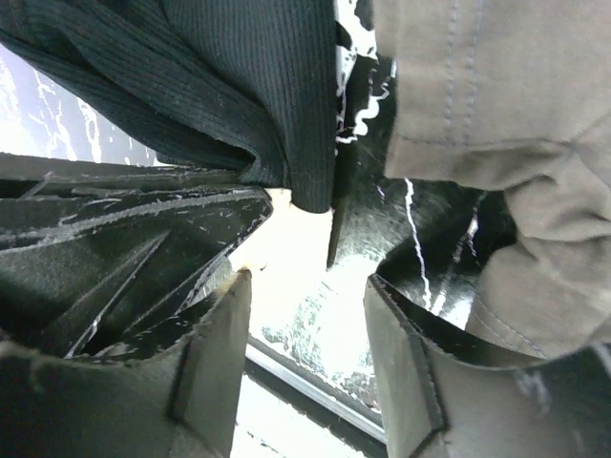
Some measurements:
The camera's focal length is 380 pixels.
The separation between the fingertips and the black cloth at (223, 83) measures 8 centimetres.
